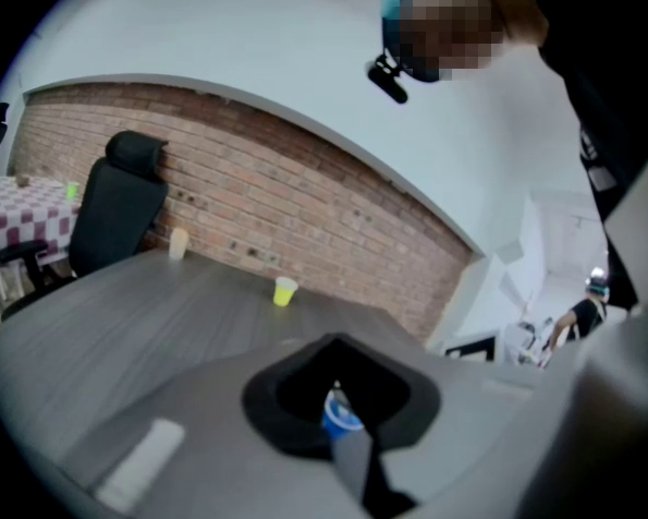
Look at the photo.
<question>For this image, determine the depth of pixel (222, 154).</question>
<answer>52.9 centimetres, roughly.</answer>
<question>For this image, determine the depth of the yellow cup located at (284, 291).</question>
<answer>52.0 centimetres, roughly.</answer>
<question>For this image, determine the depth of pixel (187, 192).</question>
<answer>53.2 centimetres, roughly.</answer>
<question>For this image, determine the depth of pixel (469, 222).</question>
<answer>77.8 centimetres, roughly.</answer>
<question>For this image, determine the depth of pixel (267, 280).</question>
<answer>66.9 centimetres, roughly.</answer>
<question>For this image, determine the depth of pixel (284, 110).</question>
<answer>45.7 centimetres, roughly.</answer>
